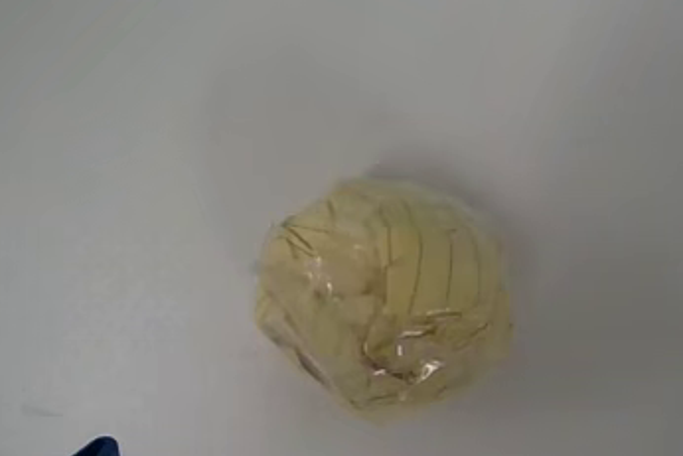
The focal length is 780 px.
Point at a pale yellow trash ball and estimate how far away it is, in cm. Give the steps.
Pixel: (376, 295)
Edge pixels: (315, 203), (460, 388)
Apparent span = sqrt((460 - 315)^2 + (388 - 203)^2) = 235 px
Actual span: about 6.1 cm
Distance = focal length * actual span / apparent span = 780 * 6.1 / 235 = 20.2 cm
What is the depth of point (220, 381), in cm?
23.9
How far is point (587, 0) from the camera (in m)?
0.251
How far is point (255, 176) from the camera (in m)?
0.242
